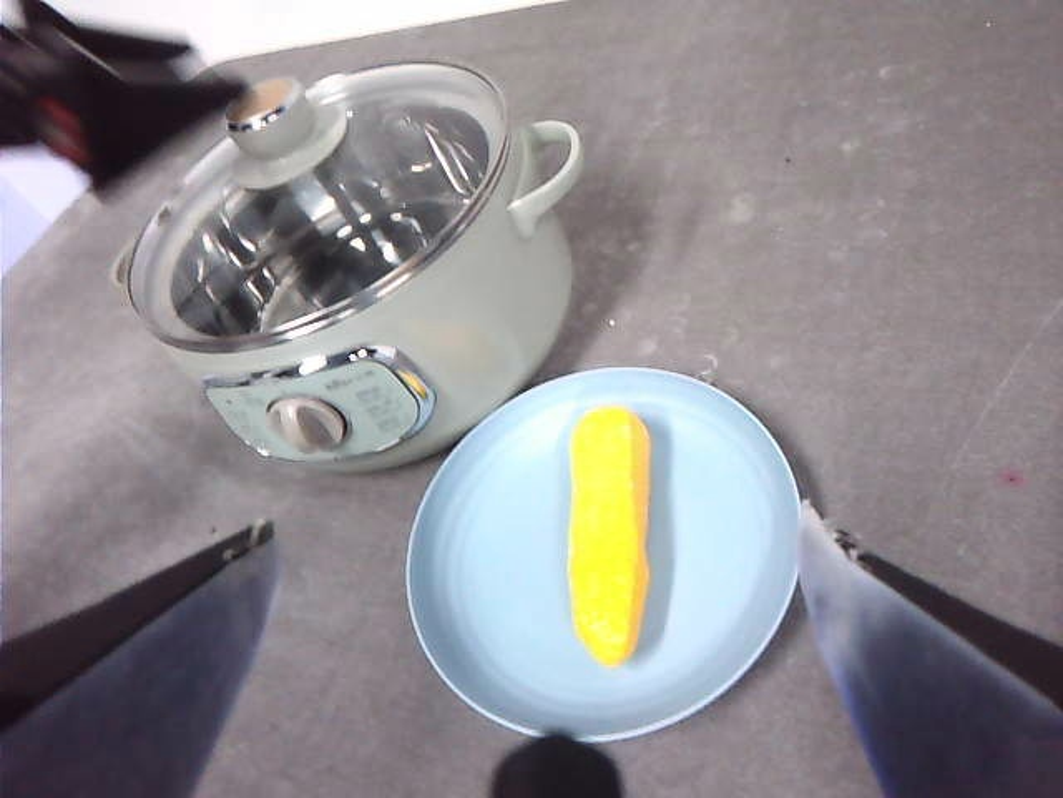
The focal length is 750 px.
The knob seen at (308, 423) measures 1.5 inches across.
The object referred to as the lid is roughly 9.3 inches long.
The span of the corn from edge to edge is 1.4 inches.
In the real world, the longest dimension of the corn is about 5.0 inches.
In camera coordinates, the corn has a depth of 15.1 inches.
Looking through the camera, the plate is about 16.2 inches away.
